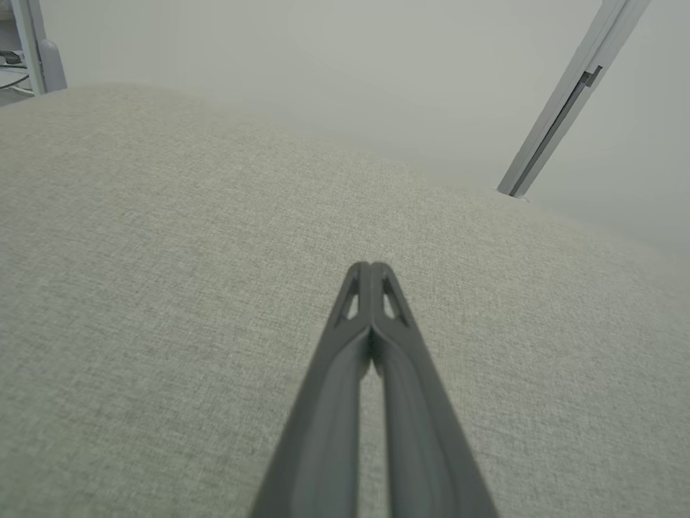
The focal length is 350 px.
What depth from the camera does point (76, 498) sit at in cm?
13.3

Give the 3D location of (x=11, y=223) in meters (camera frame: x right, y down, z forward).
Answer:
(-0.192, -0.021, 0.213)

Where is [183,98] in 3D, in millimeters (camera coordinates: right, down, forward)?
(-179, -180, 402)

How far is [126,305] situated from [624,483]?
0.885 feet

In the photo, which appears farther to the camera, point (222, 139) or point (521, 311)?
point (222, 139)

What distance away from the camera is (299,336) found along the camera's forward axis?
192 millimetres

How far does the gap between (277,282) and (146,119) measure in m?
0.243

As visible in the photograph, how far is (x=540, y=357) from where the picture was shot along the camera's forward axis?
0.687 feet

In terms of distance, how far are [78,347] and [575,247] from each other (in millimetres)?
385

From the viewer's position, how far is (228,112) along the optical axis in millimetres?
394

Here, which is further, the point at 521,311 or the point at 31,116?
the point at 31,116

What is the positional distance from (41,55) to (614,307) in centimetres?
109.5

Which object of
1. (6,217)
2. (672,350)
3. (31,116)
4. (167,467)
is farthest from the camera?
(31,116)

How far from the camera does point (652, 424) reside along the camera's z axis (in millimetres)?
190

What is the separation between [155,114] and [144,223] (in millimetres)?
182

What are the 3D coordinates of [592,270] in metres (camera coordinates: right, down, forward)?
(0.226, 0.010, 0.298)

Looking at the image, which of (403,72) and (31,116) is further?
(403,72)

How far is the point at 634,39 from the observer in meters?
0.493

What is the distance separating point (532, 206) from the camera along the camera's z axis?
396mm

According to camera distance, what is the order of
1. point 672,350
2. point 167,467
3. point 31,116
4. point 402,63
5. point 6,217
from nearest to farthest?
point 167,467
point 6,217
point 672,350
point 31,116
point 402,63

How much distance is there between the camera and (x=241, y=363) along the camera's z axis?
0.579 feet

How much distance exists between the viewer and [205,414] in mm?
159

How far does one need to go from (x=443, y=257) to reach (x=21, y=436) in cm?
24.2
